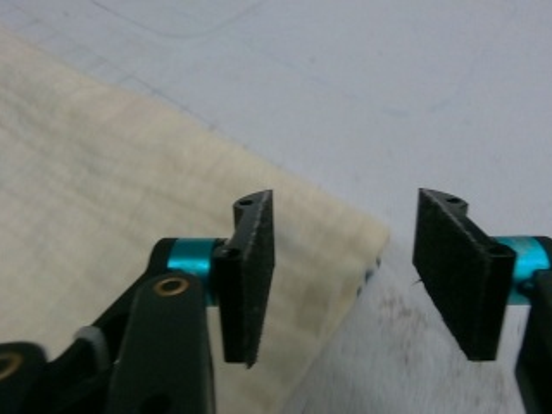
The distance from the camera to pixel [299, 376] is 0.12 m.
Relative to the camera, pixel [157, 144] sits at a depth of 0.16 m.
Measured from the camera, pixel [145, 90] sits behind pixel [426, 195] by 0.09 m.
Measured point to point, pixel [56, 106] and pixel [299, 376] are 0.16 m apart.
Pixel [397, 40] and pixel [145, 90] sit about 0.14 m from each other.
